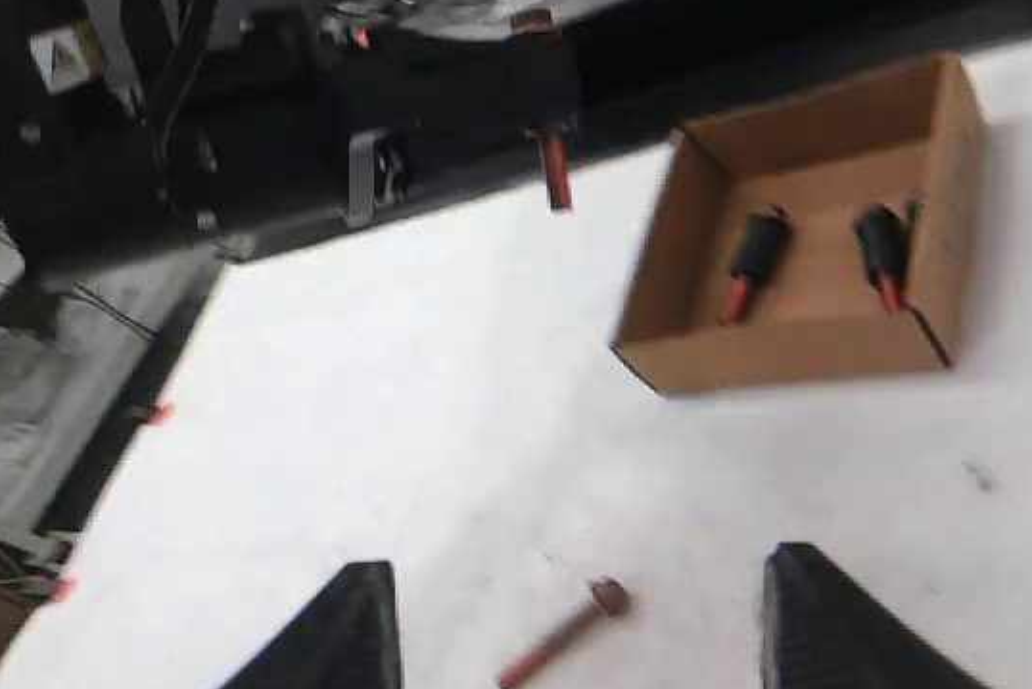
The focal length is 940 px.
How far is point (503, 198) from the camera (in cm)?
67.8
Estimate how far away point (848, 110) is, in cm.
48.4
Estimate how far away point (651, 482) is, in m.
0.462
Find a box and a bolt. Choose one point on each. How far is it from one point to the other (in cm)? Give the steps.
Box: pixel (892, 137), depth: about 48.1 cm
Bolt: pixel (610, 599), depth: about 42.4 cm
Difference in the image plane: about 26.4 cm
Depth difference = 48.1 - 42.4 = 5.7 cm
Total distance = sqrt(difference in the image plane^2 + depth difference^2) = sqrt(26.4^2 + 5.7^2) = 27.0 cm
